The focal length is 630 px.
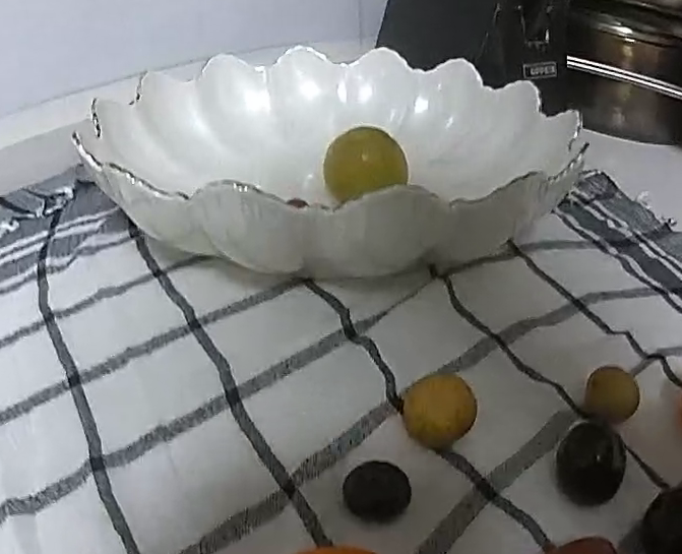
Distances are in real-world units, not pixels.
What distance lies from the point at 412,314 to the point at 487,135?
0.177 meters

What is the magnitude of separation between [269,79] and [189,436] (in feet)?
1.019

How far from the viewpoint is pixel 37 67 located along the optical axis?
40.1cm

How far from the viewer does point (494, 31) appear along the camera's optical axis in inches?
16.36

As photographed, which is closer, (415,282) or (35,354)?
(35,354)

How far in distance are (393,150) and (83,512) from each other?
0.245 metres

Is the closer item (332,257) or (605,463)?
(605,463)

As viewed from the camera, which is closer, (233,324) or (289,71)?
(233,324)

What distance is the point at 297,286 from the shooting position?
0.301 m

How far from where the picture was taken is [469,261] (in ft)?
0.992

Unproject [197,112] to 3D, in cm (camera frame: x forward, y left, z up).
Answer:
(41.9, 9.5, 11.8)

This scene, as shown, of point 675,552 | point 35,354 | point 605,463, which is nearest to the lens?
point 675,552

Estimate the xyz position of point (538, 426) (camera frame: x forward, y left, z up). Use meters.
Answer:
(0.225, -0.076, -0.054)

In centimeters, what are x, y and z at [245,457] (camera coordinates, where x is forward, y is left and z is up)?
(20.9, 3.3, -6.3)

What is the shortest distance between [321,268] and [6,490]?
0.535ft

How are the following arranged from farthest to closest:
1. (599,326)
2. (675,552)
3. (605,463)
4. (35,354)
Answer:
(599,326) > (35,354) > (605,463) > (675,552)

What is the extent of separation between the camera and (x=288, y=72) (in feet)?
1.490

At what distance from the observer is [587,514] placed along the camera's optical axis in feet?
0.621

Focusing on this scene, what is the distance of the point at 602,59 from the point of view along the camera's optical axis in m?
0.506

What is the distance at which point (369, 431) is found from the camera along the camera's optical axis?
0.725 feet

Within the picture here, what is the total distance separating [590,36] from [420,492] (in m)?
0.465

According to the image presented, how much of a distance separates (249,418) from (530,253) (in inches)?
7.45

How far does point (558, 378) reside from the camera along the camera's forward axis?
0.248 m
